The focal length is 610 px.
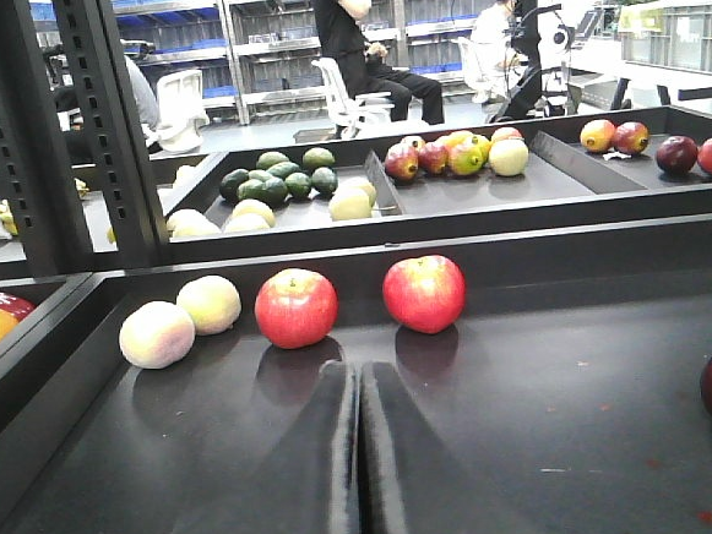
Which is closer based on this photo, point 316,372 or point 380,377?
point 380,377

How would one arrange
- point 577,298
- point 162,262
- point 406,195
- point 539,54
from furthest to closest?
point 539,54 → point 406,195 → point 162,262 → point 577,298

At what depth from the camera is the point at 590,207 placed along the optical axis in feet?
2.931

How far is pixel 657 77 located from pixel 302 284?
1.863 meters

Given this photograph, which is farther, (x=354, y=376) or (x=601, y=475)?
(x=601, y=475)

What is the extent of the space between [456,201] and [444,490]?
1.143 meters

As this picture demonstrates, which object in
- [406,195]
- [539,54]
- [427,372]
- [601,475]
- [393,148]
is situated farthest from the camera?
[539,54]

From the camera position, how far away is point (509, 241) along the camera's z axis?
79.6cm

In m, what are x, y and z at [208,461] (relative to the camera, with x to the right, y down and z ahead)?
(-0.132, 0.175, 0.551)

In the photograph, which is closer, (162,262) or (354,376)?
(354,376)

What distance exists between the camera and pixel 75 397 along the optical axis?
65.1 cm

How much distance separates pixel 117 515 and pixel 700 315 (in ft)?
2.078

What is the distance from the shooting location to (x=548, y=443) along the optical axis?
521 mm

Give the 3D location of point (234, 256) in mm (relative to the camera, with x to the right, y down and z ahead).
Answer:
(-184, -16, 916)

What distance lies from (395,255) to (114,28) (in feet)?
1.537

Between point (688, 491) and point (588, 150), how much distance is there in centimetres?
112.5

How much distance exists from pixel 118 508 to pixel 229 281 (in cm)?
35.6

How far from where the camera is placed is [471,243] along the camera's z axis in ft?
2.616

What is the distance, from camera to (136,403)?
65.3 centimetres

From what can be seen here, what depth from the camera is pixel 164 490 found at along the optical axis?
524mm

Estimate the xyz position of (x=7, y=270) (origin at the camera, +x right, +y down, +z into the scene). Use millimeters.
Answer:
(-535, 4, 941)

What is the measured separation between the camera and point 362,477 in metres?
0.106

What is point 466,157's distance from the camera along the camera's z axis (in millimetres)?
1333
